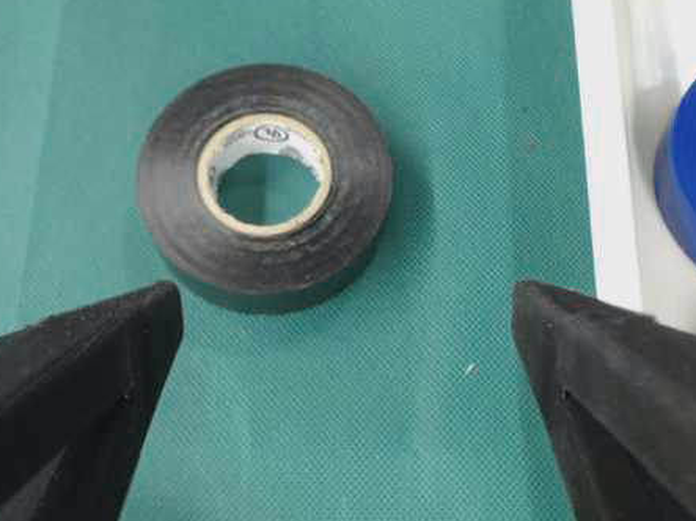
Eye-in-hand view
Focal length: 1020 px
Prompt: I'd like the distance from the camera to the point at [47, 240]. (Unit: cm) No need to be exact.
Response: Approximately 29 centimetres.

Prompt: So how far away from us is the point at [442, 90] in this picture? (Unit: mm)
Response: The point at [442, 90] sits about 310 millimetres away.

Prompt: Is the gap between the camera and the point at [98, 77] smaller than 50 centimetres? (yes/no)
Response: Yes

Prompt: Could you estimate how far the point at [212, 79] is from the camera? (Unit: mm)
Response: Depth: 289 millimetres.

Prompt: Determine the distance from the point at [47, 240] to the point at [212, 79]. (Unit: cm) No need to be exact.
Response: Around 7 centimetres.

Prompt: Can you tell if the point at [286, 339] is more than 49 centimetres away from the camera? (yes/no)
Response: No

